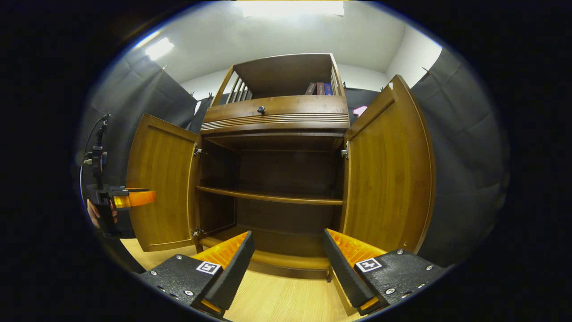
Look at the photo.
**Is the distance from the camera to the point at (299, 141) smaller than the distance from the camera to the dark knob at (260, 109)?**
no

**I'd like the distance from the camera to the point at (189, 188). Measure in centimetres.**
about 44.9cm

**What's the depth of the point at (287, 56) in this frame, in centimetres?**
about 57.8cm

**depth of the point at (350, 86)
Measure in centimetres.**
about 102.7cm

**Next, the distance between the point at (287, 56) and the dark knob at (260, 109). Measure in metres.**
about 0.495m

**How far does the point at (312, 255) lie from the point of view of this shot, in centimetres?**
about 45.7cm

